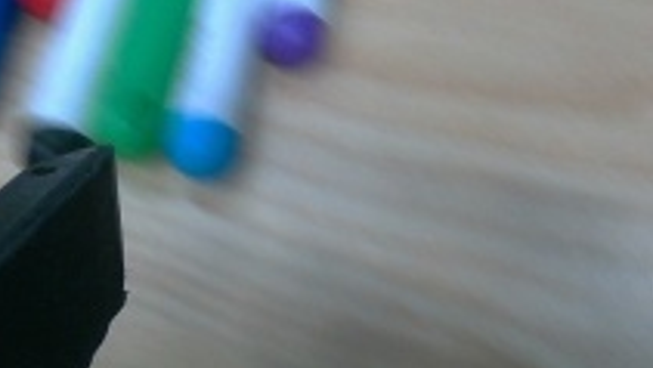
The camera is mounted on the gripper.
**If I'm looking through this camera, how far away is pixel (496,159)? Reply in plain English.**
Depth: 147 mm.

**If I'm looking through this camera, how far away is pixel (221,332)? Reply in plain English.**
Depth: 132 mm.

**If I'm looking through this camera, how far away is pixel (552,307)? Reply in plain English.**
Depth: 131 mm.

**If I'm looking through this camera, how far away is pixel (434,295)? Reply in plain English.**
Depth: 133 mm.

**If I'm looking through this camera, how far away is pixel (524,23)? Reply in plain English.**
Depth: 164 mm.

**If I'm looking through this camera, how far away is pixel (447,85)? Reply in plain English.**
Depth: 157 mm.

**Let me know whether pixel (143,347) is farther from the camera than 70 mm.**
Yes

**How far from pixel (552,307) is pixel (221,332)? Reply in plain English.**
About 64 mm.

